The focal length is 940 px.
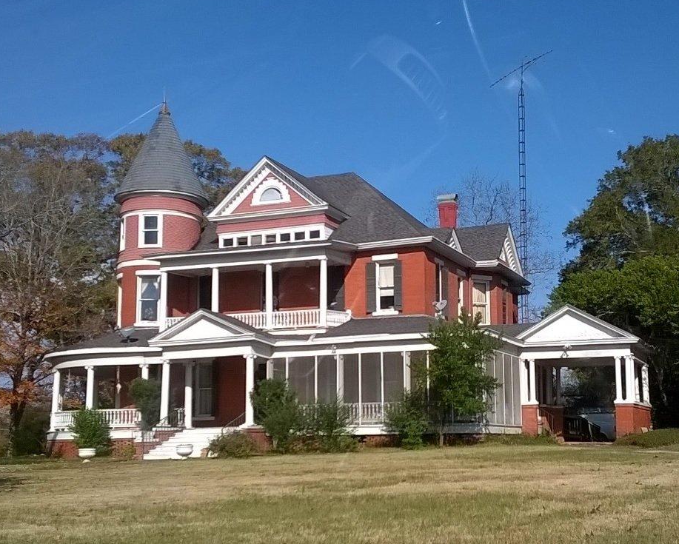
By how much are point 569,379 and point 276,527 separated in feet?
197

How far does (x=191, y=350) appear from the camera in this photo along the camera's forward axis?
111 ft

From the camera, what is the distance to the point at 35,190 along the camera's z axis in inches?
1970

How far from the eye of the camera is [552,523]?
38.4ft

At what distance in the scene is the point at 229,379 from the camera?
37203mm

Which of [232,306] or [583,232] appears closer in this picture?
[232,306]

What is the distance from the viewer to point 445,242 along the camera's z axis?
36.7 m

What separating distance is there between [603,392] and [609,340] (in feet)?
91.0

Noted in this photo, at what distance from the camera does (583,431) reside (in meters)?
39.3

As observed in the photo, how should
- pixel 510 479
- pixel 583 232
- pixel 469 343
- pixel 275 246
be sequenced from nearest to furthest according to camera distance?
1. pixel 510 479
2. pixel 469 343
3. pixel 275 246
4. pixel 583 232

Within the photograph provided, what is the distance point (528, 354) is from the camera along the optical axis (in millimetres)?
34890

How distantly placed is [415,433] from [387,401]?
3.29 meters

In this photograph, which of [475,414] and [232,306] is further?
[232,306]

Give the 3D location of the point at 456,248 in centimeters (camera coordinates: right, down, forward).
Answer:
(474, -96, 3817)

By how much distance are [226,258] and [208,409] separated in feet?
19.8

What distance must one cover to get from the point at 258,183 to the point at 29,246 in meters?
13.2

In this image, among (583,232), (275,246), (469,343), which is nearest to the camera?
(469,343)

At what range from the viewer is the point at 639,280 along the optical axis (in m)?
37.6

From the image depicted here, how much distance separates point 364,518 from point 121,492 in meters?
6.92

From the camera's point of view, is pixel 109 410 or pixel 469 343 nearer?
pixel 469 343

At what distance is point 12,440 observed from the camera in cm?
3920

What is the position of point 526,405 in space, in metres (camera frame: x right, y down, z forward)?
(6.93, 4.93, 34.86)

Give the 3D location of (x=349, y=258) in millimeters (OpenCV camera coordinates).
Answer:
(369, -511, 36155)
